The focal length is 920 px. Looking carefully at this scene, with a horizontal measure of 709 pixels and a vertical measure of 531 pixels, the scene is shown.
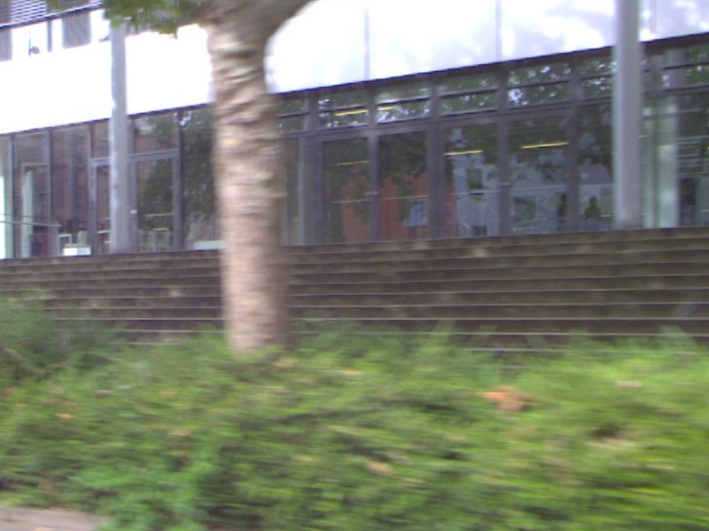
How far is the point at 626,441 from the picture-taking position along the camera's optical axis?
4.67 meters

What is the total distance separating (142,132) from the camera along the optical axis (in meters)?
21.2

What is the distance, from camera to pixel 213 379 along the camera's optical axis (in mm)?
5337

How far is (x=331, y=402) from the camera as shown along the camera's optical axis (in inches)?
200

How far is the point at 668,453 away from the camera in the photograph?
443 cm

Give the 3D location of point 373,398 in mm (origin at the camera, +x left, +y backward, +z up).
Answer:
(-89, -5180, -711)

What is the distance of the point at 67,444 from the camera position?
5305 millimetres

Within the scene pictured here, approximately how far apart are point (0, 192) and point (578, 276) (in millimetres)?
16617

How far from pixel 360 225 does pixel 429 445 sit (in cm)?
1880

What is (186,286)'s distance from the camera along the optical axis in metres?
13.6

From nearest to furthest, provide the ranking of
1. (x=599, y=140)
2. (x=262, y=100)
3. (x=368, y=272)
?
(x=262, y=100) < (x=368, y=272) < (x=599, y=140)

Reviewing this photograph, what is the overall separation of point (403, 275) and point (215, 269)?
10.4ft

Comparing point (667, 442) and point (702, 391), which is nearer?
point (667, 442)

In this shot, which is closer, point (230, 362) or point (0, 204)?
point (230, 362)

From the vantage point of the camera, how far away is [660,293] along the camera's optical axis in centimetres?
1096

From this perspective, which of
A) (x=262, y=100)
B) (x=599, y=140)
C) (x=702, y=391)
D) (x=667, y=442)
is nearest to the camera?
(x=667, y=442)

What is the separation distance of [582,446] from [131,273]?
37.3 feet

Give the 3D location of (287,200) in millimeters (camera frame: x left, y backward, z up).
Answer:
(406, -5469, 371)

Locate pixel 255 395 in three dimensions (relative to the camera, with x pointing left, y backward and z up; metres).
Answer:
(0.55, -5.07, -0.69)

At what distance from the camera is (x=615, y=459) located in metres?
4.25

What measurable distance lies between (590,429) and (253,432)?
5.45 ft

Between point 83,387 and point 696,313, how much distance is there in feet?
23.1
